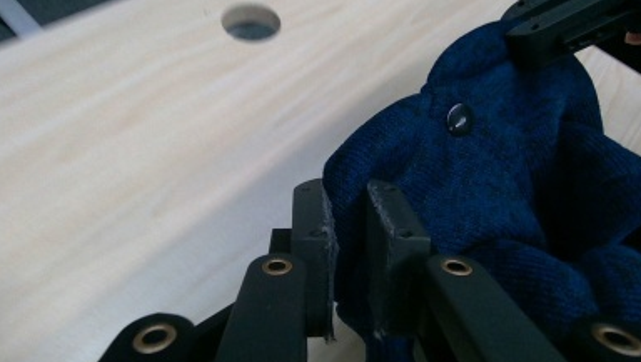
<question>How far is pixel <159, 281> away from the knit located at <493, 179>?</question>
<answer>around 17.3 centimetres</answer>
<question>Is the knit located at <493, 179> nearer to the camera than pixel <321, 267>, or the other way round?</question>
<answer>pixel <321, 267></answer>
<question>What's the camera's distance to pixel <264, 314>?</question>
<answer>around 5.8 centimetres</answer>
